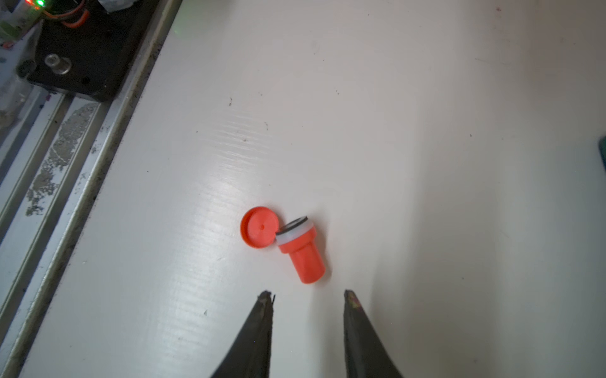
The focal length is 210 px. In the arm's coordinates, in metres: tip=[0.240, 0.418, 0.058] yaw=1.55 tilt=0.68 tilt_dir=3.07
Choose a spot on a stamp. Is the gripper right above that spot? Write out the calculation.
Stamp: pixel (301, 254)
Going straight down, the gripper lands at: (306, 286)
Offset right in the picture ≈ -0.003 m
Offset up in the picture ≈ 0.018 m
Picture right, in the arm's axes = (cos(yaw), sin(yaw)) = (cos(1.55), sin(1.55)) = (0.021, 1.000)
Picture up, in the arm's axes = (-sin(yaw), cos(yaw)) = (-1.000, 0.021)
Move = offset right × picture right + offset up × picture up = -0.003 × (0.021, 1.000) + 0.018 × (-1.000, 0.021) = (-0.018, -0.003) m
Goal = tip + move = (0.240, 0.418) + (-0.018, -0.003) = (0.222, 0.415) m
Distance to move = √((-0.018)² + (-0.003)²) = 0.018 m
Lined up (within 0.02 m)? 0.018 < 0.02, so yes
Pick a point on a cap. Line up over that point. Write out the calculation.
Cap: pixel (260, 227)
Going straight down, the gripper lands at: (306, 286)
Offset right in the picture ≈ -0.032 m
Offset up in the picture ≈ 0.033 m
Picture right, in the arm's axes = (cos(yaw), sin(yaw)) = (cos(1.55), sin(1.55)) = (0.021, 1.000)
Picture up, in the arm's axes = (-sin(yaw), cos(yaw)) = (-1.000, 0.021)
Move = offset right × picture right + offset up × picture up = -0.032 × (0.021, 1.000) + 0.033 × (-1.000, 0.021) = (-0.034, -0.031) m
Goal = tip + move = (0.240, 0.418) + (-0.034, -0.031) = (0.206, 0.387) m
Distance to move = √((-0.034)² + (-0.031)²) = 0.046 m
Lined up before the move (within 0.02 m)? 0.046 ≥ 0.02, so no
